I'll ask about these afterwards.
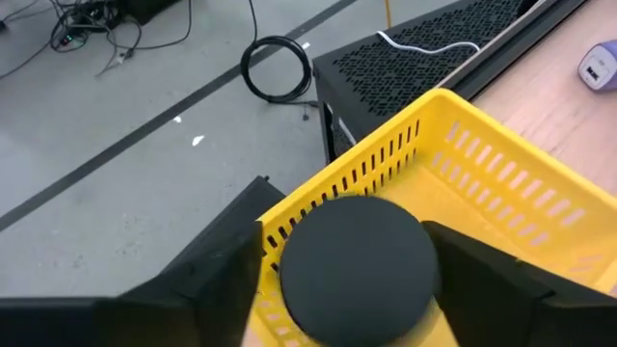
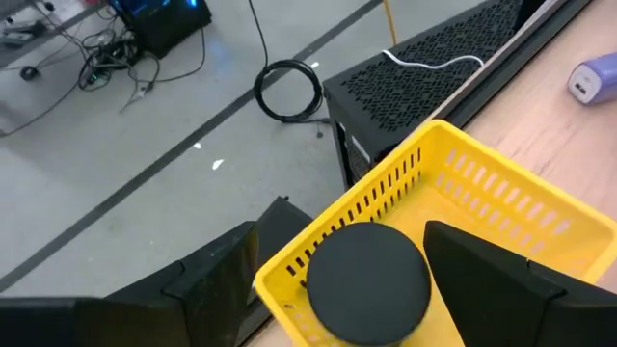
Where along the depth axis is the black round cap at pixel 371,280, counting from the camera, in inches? 4.5 in.
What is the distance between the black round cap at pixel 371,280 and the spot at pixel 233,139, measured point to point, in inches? 55.2 in.
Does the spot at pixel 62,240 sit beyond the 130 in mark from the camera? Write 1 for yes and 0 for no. 0
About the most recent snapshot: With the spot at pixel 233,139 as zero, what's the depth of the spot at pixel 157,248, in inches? -9.0 in.
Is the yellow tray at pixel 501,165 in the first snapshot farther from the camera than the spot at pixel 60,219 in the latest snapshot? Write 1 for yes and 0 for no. 0
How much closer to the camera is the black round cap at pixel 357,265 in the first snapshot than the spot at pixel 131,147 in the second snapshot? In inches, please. 57.7 in.
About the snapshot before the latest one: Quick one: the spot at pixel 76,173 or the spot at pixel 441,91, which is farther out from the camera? The spot at pixel 76,173.
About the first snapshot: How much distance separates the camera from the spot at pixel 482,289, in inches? 2.9 in.
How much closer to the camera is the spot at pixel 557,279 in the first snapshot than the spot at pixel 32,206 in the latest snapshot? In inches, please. 55.1 in.
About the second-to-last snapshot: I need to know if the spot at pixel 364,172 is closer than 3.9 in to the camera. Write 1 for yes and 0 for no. 0
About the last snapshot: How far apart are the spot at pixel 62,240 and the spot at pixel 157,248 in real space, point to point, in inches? 19.3 in.
